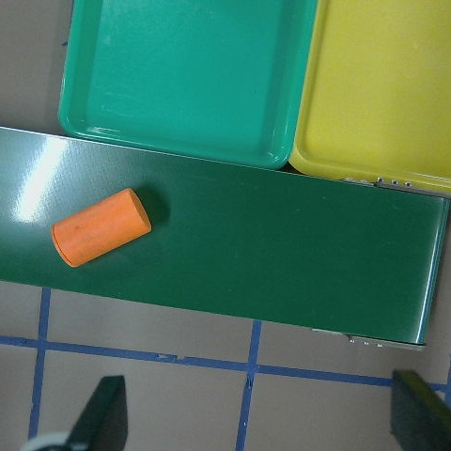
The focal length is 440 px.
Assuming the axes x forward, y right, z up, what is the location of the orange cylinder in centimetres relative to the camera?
(40.4, -10.1, 0.4)

